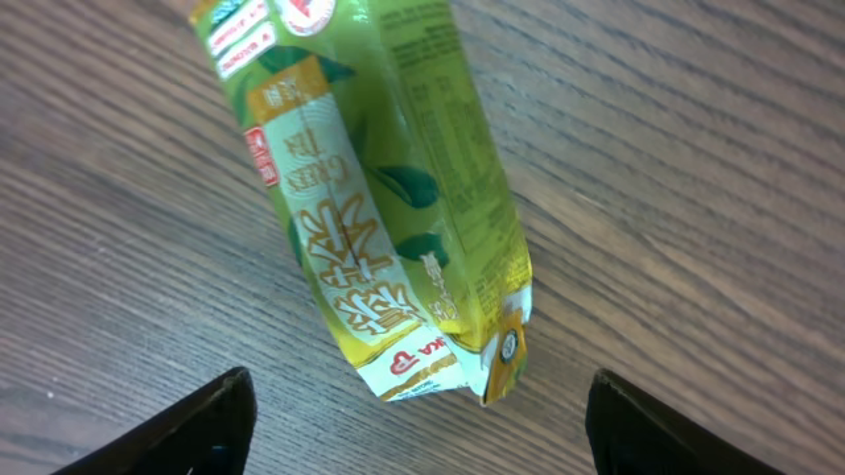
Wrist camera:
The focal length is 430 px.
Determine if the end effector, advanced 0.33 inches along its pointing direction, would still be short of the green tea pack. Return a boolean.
True
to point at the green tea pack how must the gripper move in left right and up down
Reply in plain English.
Approximately 0.3 inches to the left and 1.5 inches up.
